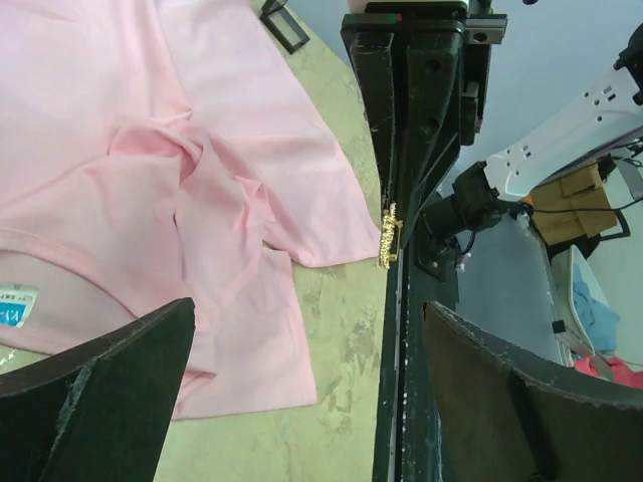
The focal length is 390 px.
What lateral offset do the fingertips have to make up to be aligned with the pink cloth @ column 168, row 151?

Compared with the fingertips, the pink cloth @ column 168, row 151 sits off to the side by 13 centimeters left.

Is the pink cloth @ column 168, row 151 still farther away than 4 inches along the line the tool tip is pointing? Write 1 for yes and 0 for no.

1

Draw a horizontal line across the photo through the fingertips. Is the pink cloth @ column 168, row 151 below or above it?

In the photo, the pink cloth @ column 168, row 151 is above the fingertips.

